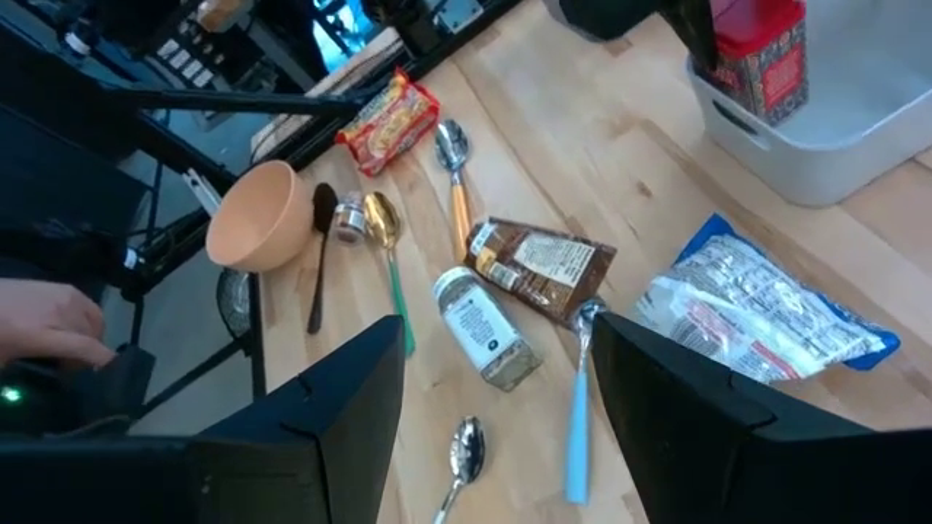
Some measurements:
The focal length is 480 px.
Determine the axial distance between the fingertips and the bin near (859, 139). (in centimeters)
18.9 centimeters in the pointing direction.
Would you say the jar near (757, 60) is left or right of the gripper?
Confirmed: right.
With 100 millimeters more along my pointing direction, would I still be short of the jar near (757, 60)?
Yes
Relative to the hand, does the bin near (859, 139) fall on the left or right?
Right.
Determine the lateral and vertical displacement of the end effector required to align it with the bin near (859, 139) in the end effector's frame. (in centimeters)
The gripper should go 22.4 centimeters right and 2.4 centimeters up.
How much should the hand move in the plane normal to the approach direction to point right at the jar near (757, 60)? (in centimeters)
The in-plane displacement from the gripper axis to the jar near (757, 60) amounts to 17.2 centimeters right and 6.9 centimeters up.
